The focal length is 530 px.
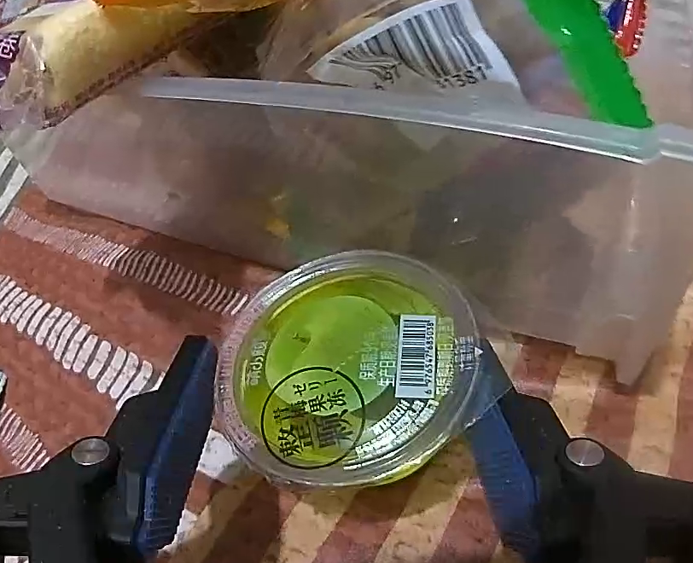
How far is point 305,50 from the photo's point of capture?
9.3cm

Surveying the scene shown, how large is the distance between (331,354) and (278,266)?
6.1 centimetres

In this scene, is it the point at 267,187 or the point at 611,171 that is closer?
the point at 611,171

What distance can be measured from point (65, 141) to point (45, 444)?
0.10m

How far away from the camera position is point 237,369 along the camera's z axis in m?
0.12

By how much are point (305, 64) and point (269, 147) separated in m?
0.02

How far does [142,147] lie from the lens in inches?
5.35

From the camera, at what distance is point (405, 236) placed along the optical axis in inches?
4.70

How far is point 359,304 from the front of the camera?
11.8cm

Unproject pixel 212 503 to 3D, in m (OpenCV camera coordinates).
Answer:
(-0.034, 0.059, 0.126)

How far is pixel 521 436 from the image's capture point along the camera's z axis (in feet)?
0.28

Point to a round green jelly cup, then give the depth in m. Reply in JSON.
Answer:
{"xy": [348, 364], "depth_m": 0.109}

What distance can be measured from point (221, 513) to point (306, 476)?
0.04 m

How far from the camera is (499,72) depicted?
3.05 inches

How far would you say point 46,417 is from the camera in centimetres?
15.3

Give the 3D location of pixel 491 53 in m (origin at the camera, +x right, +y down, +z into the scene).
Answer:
(0.024, -0.036, 0.077)

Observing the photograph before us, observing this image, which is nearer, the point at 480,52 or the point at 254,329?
the point at 480,52

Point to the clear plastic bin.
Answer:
(646, 254)

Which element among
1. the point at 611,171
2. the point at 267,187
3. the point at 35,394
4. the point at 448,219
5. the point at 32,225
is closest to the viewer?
the point at 611,171
